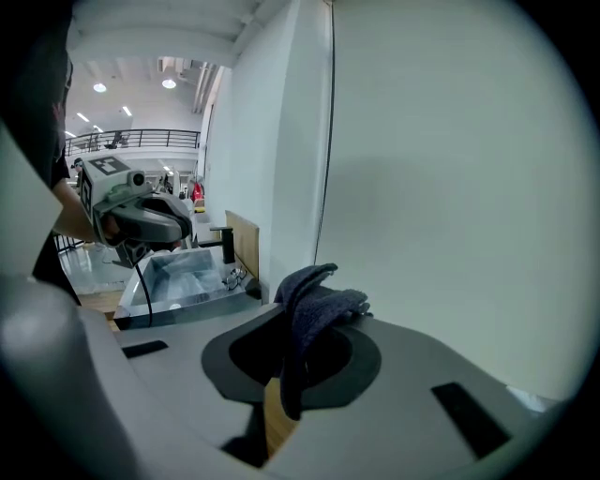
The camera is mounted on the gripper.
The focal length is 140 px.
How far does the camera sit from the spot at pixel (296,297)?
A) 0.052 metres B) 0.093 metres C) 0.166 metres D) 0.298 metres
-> B
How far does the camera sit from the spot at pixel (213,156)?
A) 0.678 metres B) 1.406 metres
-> B
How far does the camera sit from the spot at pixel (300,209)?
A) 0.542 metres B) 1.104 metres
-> A
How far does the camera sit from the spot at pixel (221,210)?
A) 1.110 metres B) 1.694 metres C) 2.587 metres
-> A
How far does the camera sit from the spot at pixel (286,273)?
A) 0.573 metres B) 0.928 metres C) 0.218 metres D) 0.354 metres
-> A
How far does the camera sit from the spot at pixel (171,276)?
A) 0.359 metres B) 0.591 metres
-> B
